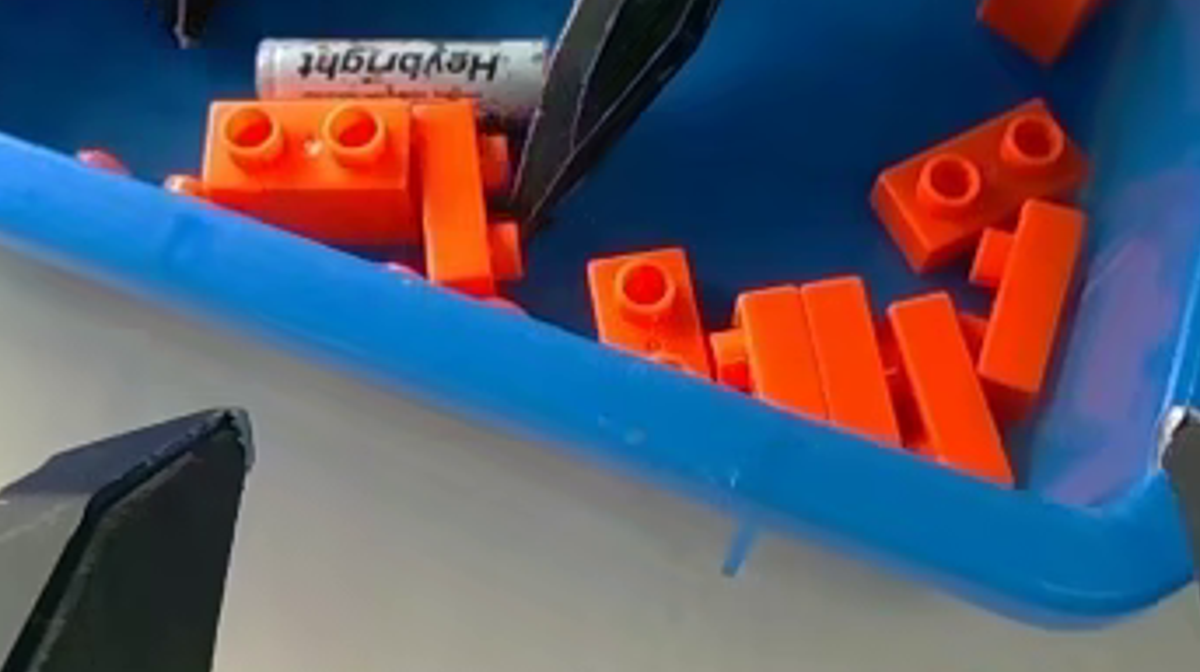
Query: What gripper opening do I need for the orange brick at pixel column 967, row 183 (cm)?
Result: 1.5 centimeters
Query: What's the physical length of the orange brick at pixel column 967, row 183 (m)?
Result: 0.030 meters
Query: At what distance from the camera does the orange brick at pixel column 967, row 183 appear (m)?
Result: 0.205 meters
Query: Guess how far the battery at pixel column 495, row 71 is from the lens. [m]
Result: 0.205 meters
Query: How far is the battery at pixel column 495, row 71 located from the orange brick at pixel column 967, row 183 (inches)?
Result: 2.8 inches
